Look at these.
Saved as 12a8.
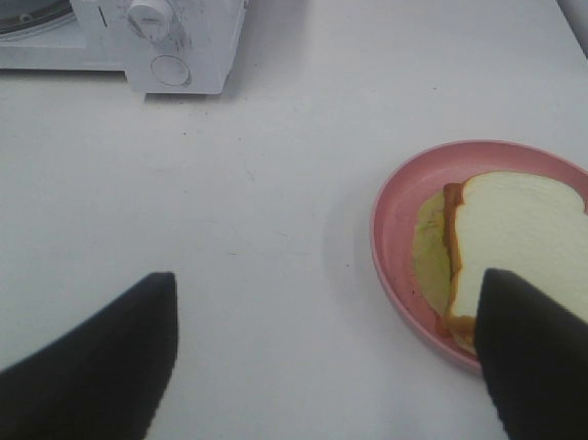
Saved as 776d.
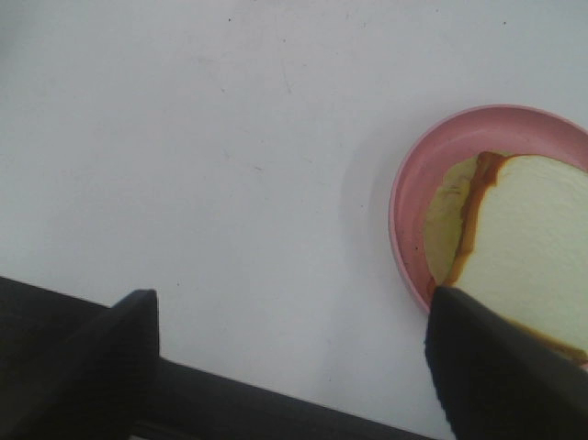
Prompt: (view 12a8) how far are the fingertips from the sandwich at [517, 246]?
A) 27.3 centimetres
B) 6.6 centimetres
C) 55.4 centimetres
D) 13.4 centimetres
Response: A

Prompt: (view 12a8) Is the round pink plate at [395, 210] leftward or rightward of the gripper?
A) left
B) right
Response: B

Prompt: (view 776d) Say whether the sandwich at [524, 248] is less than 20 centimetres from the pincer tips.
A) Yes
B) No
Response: B

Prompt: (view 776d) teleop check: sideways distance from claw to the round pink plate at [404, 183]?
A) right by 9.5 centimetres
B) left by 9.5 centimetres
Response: A

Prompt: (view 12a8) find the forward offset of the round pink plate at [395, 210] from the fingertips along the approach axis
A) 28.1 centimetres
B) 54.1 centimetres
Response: A

